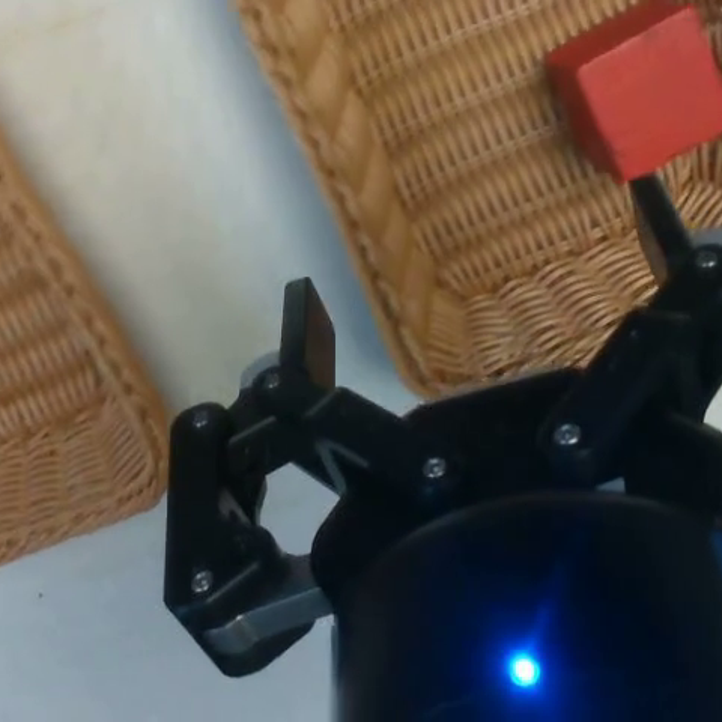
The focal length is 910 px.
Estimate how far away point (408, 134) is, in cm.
40.6
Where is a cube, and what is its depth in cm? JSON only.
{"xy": [643, 91], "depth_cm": 34.9}
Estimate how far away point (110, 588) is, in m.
0.531
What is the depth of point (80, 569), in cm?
52.3
